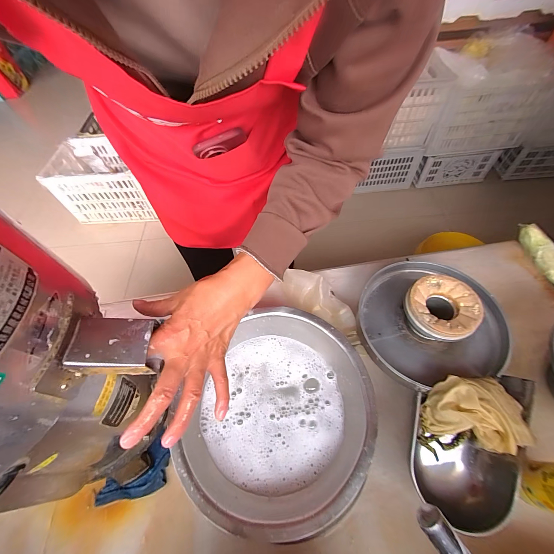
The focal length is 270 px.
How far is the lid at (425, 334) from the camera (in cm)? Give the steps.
Edge pixels: (357, 323), (507, 324)
Physical span ≈ 25.9 cm
Apparent span = √((507 - 357)² + (324 - 323)²) = 150 px
Depth = focal length × physical span / apparent span = 270 × 25.9 / 150 = 46.6 cm
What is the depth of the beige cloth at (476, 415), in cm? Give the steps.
Edge pixels: (420, 412), (533, 439)
Physical span ≈ 17.0 cm
Apparent span = √((533 - 420)² + (439 - 412)²) = 116 px
Depth = focal length × physical span / apparent span = 270 × 17.0 / 116 = 39.6 cm
